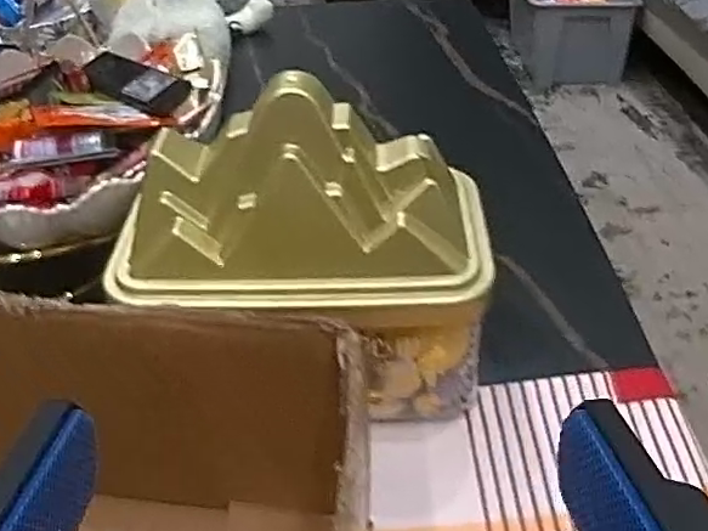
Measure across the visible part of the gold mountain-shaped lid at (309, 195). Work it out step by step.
Actual size ≈ 18.8 cm
Edge pixels: (144, 180), (482, 212)
Size in the image = sqrt((482 - 144)^2 + (212 - 180)^2) = 340 px
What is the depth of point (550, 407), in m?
0.43
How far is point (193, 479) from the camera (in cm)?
35.7
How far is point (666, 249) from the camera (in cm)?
115.2
